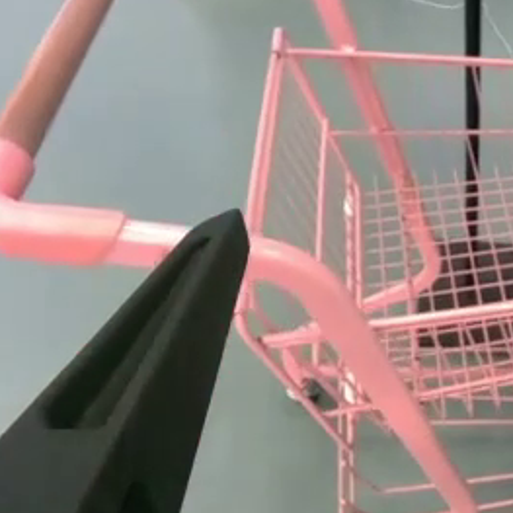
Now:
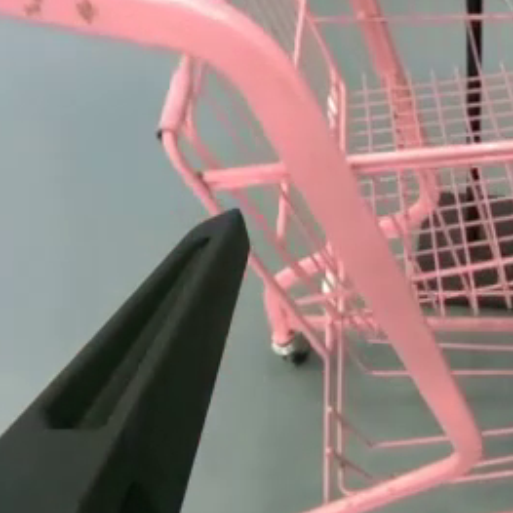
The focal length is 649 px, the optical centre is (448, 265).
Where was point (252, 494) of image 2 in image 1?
out of view
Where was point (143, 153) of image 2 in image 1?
[161, 198]
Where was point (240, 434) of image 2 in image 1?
[259, 474]
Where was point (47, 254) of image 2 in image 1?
[75, 299]
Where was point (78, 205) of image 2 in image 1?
hidden
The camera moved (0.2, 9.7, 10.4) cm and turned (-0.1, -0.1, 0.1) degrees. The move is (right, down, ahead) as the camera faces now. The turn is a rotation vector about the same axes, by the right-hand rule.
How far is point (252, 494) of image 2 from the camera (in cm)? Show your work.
In image 1: out of view, so can't triangulate
Estimated depth ~ 98.9 cm
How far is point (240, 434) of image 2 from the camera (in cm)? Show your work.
In image 1: (259, 474)
Lens distortion: small
With the camera's turn undone = (259, 474) rotated by (0.1, 0.1, -0.1) degrees = (261, 473)
Parallax in y = 473 - 434 = 39 px
Pixels from centre = 473 - 265 = 208 px
Depth = (focal length * move down - pixels from centre * move ahead) / parallax = (649 * 9.7 - 208 * 10.4) / 39 = (6295.3 - 2163.2) / 39 = 4132.1 / 39 = 106.0 cm
